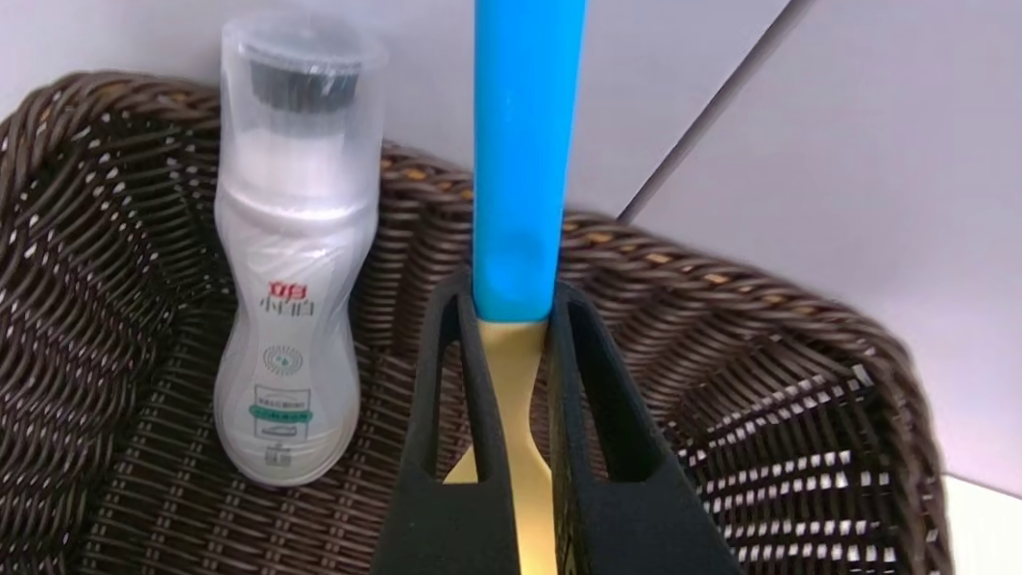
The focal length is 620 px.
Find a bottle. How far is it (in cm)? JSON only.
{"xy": [302, 62], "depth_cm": 13.6}
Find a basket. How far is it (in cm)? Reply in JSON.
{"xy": [62, 526], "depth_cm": 21.6}
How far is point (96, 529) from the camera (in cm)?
22.6
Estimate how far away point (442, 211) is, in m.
0.199
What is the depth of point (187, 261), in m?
0.244
